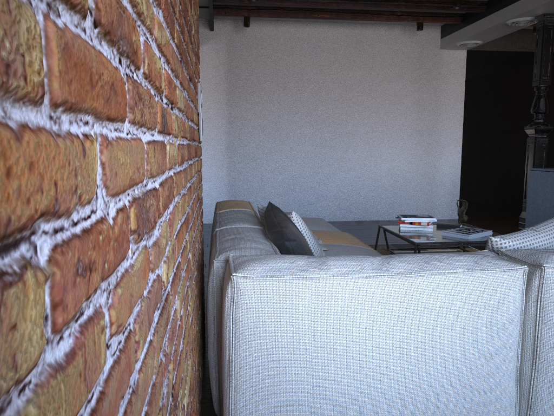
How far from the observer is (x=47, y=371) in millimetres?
258

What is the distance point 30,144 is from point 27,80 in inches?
1.2

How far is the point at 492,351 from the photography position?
1617mm

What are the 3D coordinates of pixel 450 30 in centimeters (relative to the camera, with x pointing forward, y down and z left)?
(644, -243, -233)

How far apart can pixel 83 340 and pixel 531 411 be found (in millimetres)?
1838

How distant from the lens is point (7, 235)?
8.2 inches

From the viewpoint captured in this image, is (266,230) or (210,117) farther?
(210,117)

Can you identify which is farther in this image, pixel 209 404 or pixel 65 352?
pixel 209 404

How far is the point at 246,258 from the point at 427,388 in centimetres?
73

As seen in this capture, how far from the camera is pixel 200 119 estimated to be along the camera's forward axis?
2164 millimetres

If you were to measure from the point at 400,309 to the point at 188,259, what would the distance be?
0.70m

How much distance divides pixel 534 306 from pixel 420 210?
217 inches

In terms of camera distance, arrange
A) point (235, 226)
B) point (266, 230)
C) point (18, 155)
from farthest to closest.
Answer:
point (235, 226)
point (266, 230)
point (18, 155)

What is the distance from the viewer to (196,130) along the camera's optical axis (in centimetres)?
194

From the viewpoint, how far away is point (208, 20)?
249 inches

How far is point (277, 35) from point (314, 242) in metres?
4.70

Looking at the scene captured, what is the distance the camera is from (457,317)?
1587 mm

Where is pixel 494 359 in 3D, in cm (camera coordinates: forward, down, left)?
(162, 50, -74)

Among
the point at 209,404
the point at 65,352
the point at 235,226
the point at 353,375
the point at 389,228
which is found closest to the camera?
the point at 65,352

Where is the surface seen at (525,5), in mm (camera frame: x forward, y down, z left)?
(4872, -2084, -2519)

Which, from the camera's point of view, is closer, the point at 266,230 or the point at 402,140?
the point at 266,230

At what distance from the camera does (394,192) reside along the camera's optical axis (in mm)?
6941

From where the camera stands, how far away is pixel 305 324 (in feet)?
5.01
